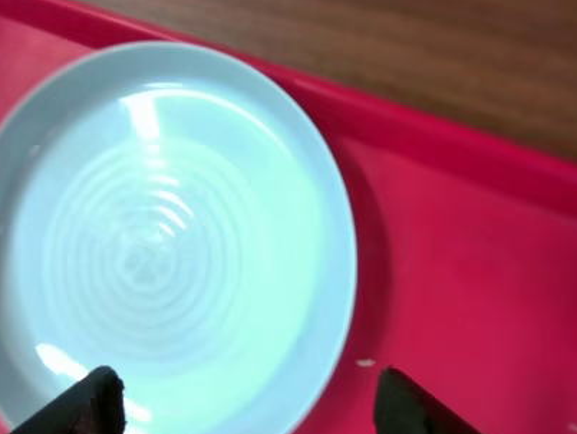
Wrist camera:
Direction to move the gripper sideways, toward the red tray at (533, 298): right.
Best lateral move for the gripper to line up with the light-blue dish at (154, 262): left.
